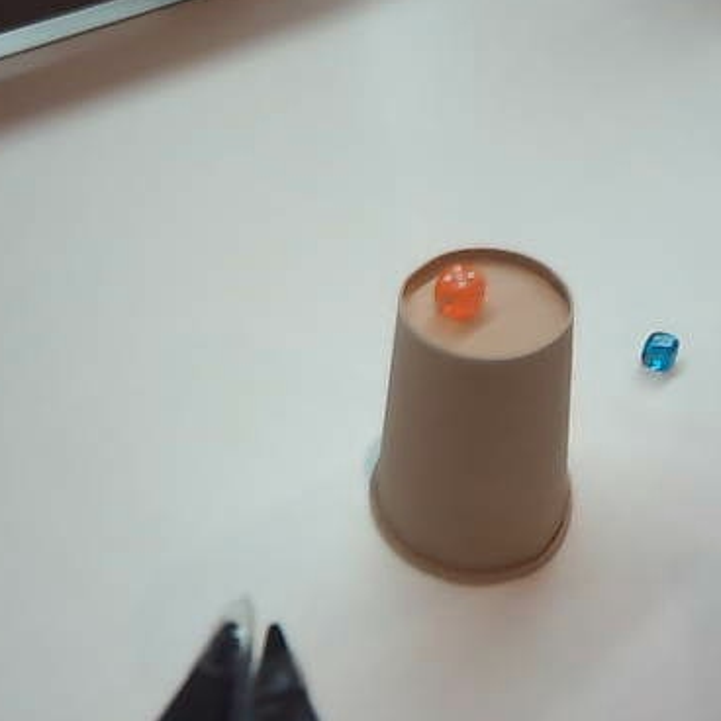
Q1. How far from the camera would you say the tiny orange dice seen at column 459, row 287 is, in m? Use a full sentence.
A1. Looking through the camera, the tiny orange dice seen at column 459, row 287 is about 0.265m away.

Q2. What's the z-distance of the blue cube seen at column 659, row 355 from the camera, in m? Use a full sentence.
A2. The blue cube seen at column 659, row 355 lies at roughly 0.368m from the camera.

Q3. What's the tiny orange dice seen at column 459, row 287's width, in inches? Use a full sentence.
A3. The real-world width of the tiny orange dice seen at column 459, row 287 is close to 0.6in.

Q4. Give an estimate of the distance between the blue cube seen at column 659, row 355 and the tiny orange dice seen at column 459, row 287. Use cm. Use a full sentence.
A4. Going straight from the blue cube seen at column 659, row 355 to the tiny orange dice seen at column 459, row 287 covers 14.4cm.

